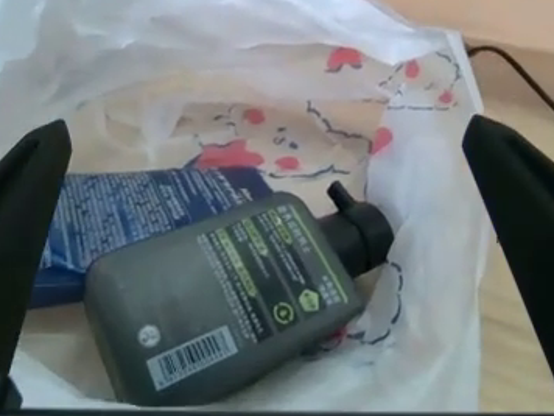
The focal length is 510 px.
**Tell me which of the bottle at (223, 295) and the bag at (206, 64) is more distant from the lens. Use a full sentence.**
Of the bottle at (223, 295) and the bag at (206, 64), the one with the larger depth is the bag.

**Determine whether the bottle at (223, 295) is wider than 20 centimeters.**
Nope.

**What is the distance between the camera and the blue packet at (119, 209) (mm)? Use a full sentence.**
Along the camera's viewing axis, the blue packet at (119, 209) is 250 millimeters out.

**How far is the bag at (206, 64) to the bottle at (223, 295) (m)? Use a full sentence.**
Taking depth into account, the bag at (206, 64) and the bottle at (223, 295) are 0.210 meters apart.

